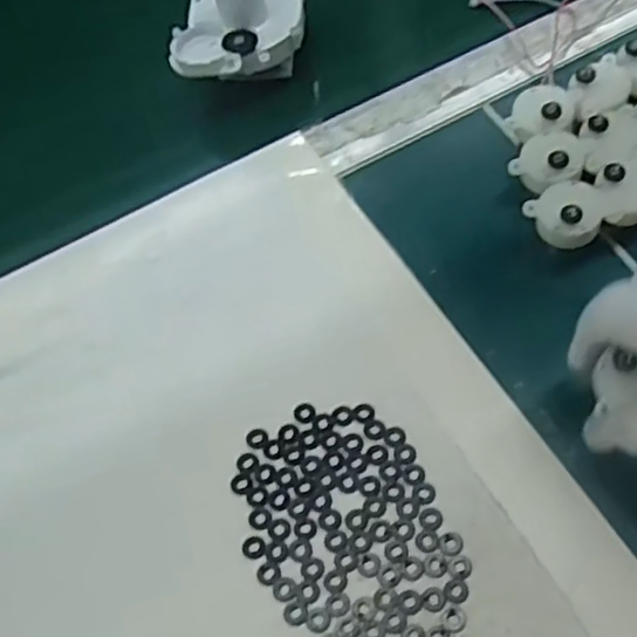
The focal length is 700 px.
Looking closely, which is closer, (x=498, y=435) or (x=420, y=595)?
(x=420, y=595)

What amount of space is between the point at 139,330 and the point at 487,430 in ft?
0.60

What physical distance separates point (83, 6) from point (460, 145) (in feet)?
2.16

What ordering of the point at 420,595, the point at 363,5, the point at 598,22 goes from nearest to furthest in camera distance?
the point at 420,595
the point at 598,22
the point at 363,5

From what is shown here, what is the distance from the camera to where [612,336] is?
0.26 meters

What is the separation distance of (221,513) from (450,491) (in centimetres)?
10.4

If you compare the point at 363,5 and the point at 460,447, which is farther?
the point at 363,5

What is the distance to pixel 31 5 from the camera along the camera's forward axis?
2.923 ft

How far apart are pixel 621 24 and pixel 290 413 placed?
31.8cm

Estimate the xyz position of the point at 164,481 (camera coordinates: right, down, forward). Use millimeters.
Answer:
(-71, 77, 328)

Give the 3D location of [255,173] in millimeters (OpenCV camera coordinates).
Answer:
(-33, -77, 421)

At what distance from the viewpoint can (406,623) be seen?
0.896ft

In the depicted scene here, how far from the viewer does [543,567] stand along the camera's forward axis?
276 millimetres

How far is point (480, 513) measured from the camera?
0.29 meters

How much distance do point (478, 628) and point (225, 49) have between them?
1.115ft

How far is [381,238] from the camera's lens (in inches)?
15.18

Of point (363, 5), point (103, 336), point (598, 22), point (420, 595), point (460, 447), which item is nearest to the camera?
point (420, 595)

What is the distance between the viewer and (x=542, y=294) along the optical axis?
0.35 m

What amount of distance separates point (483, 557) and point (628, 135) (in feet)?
0.75

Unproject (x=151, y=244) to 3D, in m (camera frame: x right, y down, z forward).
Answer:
(-0.087, -0.036, 0.403)

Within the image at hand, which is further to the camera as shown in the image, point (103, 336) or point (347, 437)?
point (103, 336)

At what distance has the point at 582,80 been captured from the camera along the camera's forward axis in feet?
1.27

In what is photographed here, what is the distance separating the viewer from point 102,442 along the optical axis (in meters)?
0.34
